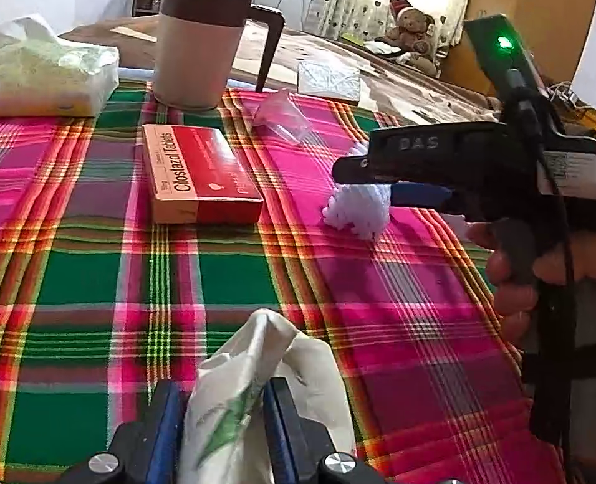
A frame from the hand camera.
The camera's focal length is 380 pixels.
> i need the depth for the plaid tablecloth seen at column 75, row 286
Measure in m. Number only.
0.146
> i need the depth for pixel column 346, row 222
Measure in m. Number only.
0.238
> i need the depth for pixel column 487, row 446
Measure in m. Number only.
0.150
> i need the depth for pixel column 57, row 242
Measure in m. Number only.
0.162
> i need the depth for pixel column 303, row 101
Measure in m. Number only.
0.439
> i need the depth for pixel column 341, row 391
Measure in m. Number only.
0.130
